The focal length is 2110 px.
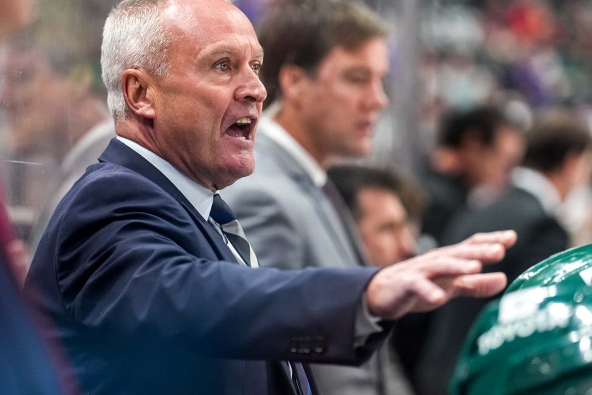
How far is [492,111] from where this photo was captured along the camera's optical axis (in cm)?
1086

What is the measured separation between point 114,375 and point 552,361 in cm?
62

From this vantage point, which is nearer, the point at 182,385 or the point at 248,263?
the point at 182,385

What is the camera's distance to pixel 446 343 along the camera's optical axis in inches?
300

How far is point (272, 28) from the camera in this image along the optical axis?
581 centimetres

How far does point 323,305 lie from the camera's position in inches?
95.0

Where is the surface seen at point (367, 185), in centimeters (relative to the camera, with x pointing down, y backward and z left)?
(-4, -712, -24)

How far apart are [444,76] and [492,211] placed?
32.1ft

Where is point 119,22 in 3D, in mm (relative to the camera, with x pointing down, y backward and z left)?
(-271, -3290, 275)

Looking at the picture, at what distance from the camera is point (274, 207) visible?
4.77 m

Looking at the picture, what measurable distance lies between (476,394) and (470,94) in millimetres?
15521

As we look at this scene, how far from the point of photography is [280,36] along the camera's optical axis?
5792mm

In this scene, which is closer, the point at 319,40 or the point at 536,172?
the point at 319,40

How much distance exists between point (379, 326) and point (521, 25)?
18.7 metres

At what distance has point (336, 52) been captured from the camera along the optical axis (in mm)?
5758

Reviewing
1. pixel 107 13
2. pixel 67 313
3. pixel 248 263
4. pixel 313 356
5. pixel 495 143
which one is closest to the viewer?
pixel 313 356

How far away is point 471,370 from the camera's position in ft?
9.02

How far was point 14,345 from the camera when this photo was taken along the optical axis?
1.62 meters

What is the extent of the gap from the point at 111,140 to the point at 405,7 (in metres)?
8.06

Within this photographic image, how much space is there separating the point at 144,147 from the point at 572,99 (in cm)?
1732

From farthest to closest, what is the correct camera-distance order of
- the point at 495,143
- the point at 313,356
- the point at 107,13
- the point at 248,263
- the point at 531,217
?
the point at 495,143
the point at 531,217
the point at 107,13
the point at 248,263
the point at 313,356

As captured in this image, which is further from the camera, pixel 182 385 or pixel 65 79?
pixel 65 79

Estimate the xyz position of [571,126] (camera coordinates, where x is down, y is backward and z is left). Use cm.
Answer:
(-30, -907, -118)
